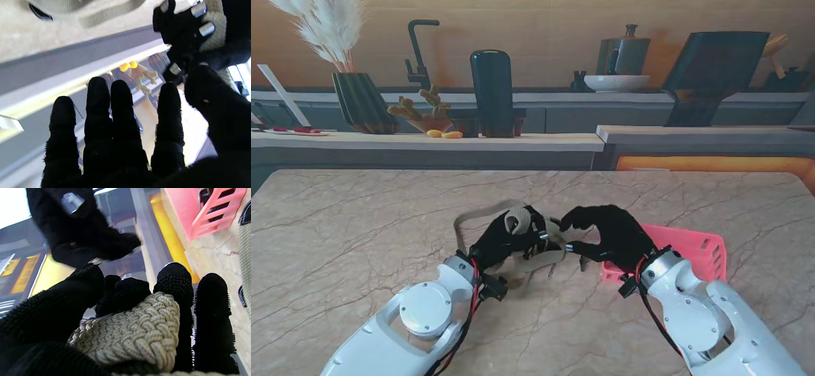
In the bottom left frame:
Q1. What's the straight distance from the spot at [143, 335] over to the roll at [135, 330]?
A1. Approximately 4 mm.

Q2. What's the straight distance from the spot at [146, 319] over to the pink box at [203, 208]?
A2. Approximately 225 mm.

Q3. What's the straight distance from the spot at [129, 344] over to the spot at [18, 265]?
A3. Approximately 876 mm.

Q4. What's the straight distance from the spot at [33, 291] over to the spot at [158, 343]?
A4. Approximately 681 mm.

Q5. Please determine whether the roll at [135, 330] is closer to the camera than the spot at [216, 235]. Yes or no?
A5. yes

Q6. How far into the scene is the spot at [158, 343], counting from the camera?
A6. The depth is 61 mm.

